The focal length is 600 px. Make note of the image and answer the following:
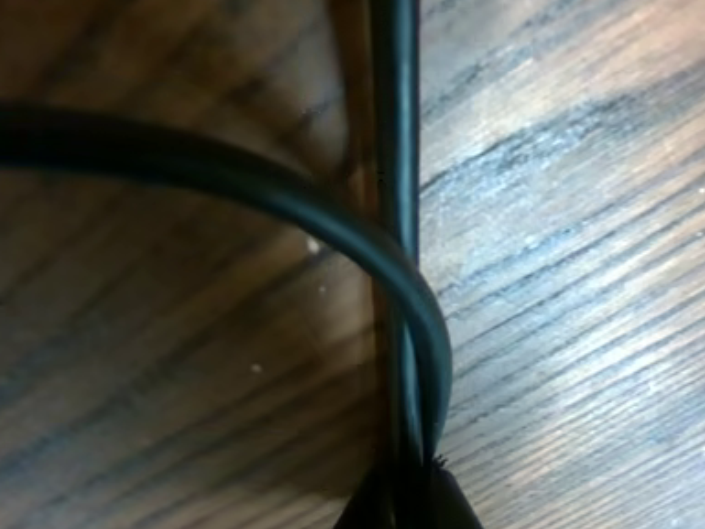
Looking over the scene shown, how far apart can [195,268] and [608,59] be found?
0.160 ft

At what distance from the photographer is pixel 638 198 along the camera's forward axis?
2.77 inches

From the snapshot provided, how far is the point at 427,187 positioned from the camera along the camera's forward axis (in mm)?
65

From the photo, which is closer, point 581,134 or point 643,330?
point 581,134

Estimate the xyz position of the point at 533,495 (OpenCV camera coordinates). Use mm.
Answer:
(34, 44, 108)

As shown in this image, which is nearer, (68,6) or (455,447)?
(68,6)

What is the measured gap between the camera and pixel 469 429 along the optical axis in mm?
92

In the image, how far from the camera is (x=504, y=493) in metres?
0.106

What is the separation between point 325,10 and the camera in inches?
2.09

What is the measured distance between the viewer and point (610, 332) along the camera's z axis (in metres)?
0.084

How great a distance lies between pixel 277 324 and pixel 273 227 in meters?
0.014

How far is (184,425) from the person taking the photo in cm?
8.1

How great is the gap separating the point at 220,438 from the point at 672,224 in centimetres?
6.7

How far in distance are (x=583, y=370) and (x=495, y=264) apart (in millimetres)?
29

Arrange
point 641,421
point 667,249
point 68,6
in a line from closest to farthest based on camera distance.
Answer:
1. point 68,6
2. point 667,249
3. point 641,421

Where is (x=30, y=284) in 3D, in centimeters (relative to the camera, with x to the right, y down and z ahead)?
(-3.3, 0.2, 6.5)

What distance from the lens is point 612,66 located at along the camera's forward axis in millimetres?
60

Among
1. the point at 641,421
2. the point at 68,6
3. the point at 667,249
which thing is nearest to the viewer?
the point at 68,6

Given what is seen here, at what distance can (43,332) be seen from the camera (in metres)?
0.069

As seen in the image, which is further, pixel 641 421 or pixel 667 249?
pixel 641 421

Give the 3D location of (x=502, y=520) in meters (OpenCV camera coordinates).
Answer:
(0.029, 0.050, 0.112)
